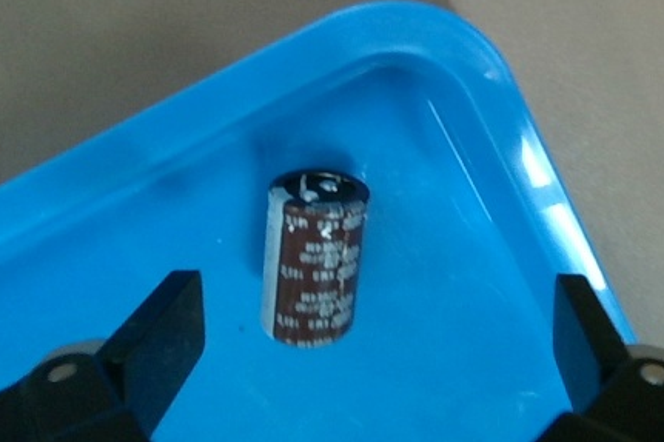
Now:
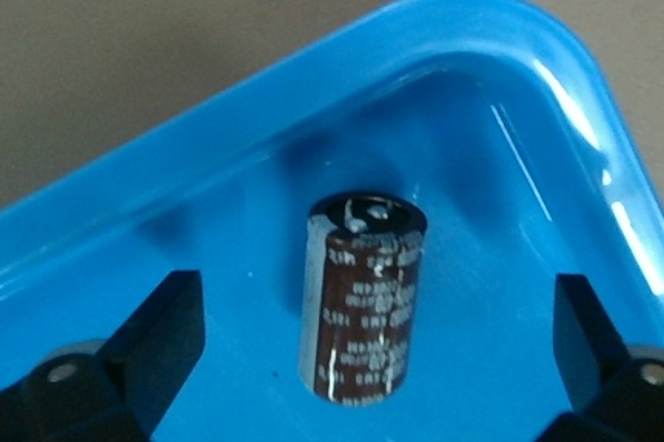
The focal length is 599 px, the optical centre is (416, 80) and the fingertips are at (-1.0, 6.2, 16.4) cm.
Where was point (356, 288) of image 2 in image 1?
[308, 247]
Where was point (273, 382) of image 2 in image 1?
[239, 335]
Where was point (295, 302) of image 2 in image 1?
[257, 260]
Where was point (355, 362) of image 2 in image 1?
[307, 310]
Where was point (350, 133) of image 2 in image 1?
[306, 117]
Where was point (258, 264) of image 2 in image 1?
[226, 229]
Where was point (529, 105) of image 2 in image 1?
[456, 99]
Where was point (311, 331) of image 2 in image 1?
[271, 285]
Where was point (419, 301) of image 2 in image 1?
[363, 259]
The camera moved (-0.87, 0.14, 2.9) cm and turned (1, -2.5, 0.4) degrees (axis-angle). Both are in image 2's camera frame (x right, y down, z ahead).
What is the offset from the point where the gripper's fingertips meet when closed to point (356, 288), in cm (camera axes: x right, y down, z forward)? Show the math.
Match in image 1: (308, 247)
Lens distortion: small
Without the rotation = (308, 247) rotated by (-1, 2.5, -0.4) degrees = (336, 258)
Disparity in y = 258 - 288 = -30 px
Pixels from centre = 258 - 80 = 178 px
Depth = (focal length * move down - pixels from centre * move ahead) / disparity = (599 * 0.14 - 178 * 2.9) / (-30) = (83.86 - 516.2) / (-30) = -432.34 / (-30) = 14.4 cm
Right of the camera = (x - centre x) * depth / focal length = (356 - 416) * 14.4 / 599 = -1.4 cm
Down from the camera = (y - centre y) * depth / focal length = (288 - 80) * 14.4 / 599 = 5.0 cm
From the fingertips = (right, down, depth) - fingertips = (-1.4, 5.0, 14.4) - (-1.0, 6.2, 16.4) = (-0.4, -1.2, -2.0) cm
Would the fingertips close on that exact spot? maybe
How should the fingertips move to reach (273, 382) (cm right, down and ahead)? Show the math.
Match in image 1: (239, 335)
Lens distortion: small
Without the rotation = (239, 335) rotated by (-1, 2.5, -0.4) degrees = (268, 345)
Disparity in y = 345 - 382 = -37 px
Pixels from centre = 345 - 80 = 265 px
Depth = (focal length * move down - pixels from centre * move ahead) / disparity = (599 * 0.14 - 265 * 2.9) / (-37) = (83.86 - 768.5) / (-37) = -684.64 / (-37) = 18.5 cm
Right of the camera = (x - centre x) * depth / focal length = (273 - 416) * 18.5 / 599 = -4.4 cm
Down from the camera = (y - centre y) * depth / focal length = (382 - 80) * 18.5 / 599 = 9.3 cm
From the fingertips = (right, down, depth) - fingertips = (-4.4, 9.3, 18.5) - (-1.0, 6.2, 16.4) = (-3.4, 3.1, 2.1) cm
Would the fingertips close on that exact spot? no
